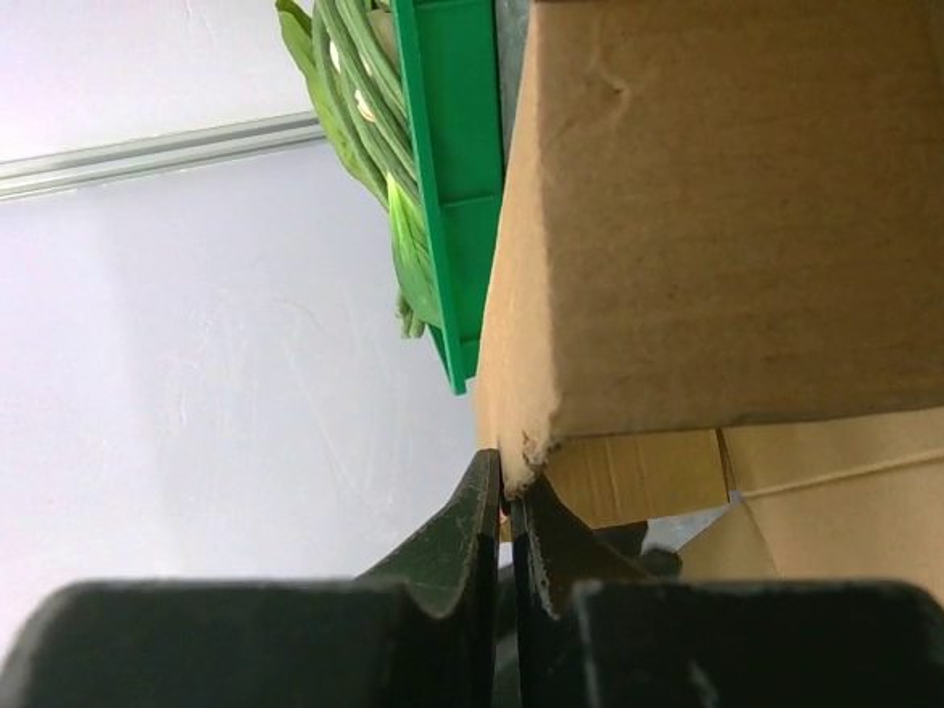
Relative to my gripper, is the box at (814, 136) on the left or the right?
right
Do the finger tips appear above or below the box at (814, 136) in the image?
below
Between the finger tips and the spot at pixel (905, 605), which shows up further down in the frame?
the spot at pixel (905, 605)
